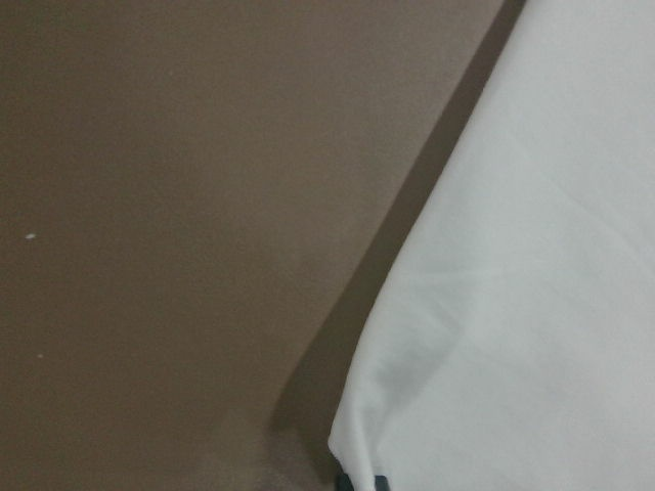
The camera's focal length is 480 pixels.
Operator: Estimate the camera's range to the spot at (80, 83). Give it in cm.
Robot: The spot at (80, 83) sits about 13.2 cm away.
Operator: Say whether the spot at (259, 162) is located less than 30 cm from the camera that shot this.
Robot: yes
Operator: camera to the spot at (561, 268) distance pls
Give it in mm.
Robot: That's 183 mm.
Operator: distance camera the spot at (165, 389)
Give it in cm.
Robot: Roughly 14.2 cm from the viewpoint.
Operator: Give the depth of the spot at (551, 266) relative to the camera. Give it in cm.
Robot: 18.2 cm, roughly.
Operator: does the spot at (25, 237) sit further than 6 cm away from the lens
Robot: yes
